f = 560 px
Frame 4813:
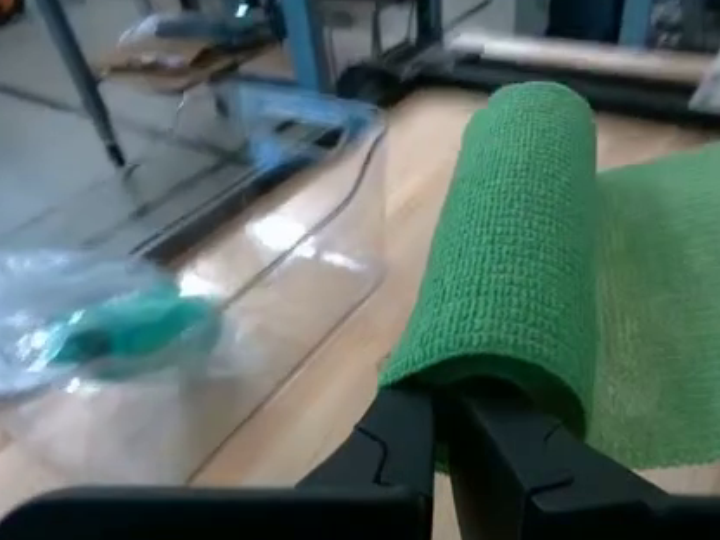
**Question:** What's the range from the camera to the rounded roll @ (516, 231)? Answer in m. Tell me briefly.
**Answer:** Around 0.112 m.

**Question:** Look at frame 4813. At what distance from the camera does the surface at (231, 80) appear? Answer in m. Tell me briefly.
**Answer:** It's roughly 1.860 m from the lens.

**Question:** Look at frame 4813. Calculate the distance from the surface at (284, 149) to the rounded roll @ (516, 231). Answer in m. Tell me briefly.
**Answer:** Around 0.358 m.

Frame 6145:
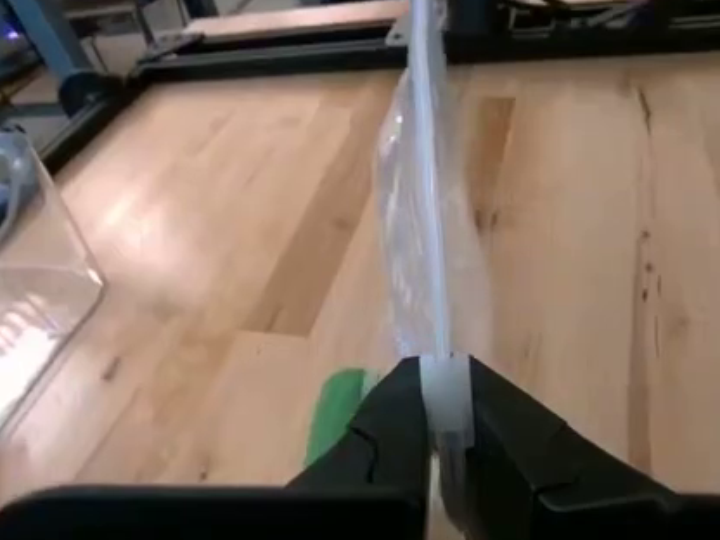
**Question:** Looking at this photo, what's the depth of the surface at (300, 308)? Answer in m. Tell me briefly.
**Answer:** Around 0.344 m.

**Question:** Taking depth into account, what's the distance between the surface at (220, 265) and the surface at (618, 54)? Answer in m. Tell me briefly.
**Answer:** Looks like 0.382 m.

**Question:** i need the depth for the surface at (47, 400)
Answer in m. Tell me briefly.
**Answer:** 0.334 m or so.

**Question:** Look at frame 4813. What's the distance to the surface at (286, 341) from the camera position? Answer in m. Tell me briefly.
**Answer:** It's about 0.352 m away.

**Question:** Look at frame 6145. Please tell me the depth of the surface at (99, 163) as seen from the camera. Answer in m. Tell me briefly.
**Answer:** Maybe 0.539 m.

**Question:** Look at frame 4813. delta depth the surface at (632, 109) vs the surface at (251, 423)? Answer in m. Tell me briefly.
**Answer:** About 0.214 m further away.

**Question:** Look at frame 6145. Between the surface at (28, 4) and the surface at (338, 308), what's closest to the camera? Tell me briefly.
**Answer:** The surface at (338, 308) is in front.

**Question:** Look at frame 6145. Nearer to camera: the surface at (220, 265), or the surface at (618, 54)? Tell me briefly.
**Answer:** I'd say the surface at (220, 265).

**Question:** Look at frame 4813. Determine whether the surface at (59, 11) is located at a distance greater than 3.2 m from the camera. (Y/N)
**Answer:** N

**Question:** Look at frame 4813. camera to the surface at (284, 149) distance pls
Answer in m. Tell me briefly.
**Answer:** Close to 0.447 m.

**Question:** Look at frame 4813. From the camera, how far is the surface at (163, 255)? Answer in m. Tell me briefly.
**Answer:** The camera is 0.431 m from the surface at (163, 255).

